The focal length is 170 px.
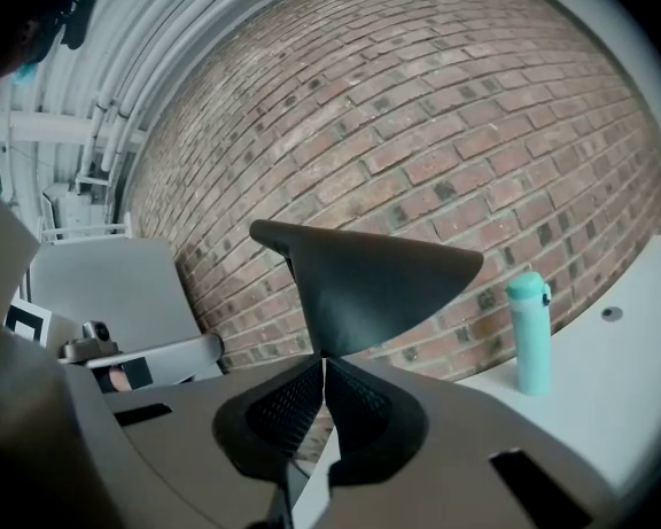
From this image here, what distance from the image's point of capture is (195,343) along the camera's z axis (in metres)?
0.110

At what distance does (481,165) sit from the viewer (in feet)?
0.826

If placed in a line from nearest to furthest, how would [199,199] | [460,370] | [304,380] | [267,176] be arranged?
[304,380], [460,370], [267,176], [199,199]

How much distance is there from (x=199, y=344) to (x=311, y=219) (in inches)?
12.66

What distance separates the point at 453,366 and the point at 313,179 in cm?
52.9

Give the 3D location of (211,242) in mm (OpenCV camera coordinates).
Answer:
(-386, -72, 501)

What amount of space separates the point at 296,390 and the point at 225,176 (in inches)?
23.08

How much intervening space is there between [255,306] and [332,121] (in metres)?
0.520

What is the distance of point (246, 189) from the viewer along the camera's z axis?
16.96 inches

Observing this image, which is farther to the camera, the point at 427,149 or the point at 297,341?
the point at 297,341

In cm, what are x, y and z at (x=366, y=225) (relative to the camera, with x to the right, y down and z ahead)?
(7.3, -7.9, 34.4)

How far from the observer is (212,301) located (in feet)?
1.757

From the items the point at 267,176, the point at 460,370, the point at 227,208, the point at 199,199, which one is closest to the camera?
the point at 460,370

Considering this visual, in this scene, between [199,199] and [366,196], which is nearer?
[366,196]

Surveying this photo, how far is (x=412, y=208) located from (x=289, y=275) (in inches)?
12.29

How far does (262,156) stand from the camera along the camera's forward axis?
403 millimetres

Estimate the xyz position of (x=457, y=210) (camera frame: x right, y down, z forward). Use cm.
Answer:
(24.2, -10.4, 28.2)

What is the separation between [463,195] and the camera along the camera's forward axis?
0.274 meters

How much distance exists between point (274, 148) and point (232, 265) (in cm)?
34.8

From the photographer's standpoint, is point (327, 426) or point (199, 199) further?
point (199, 199)

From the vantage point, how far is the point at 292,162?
37.8 cm

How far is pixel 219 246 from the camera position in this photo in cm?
48.9

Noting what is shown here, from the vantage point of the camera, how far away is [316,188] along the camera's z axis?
1.208 feet
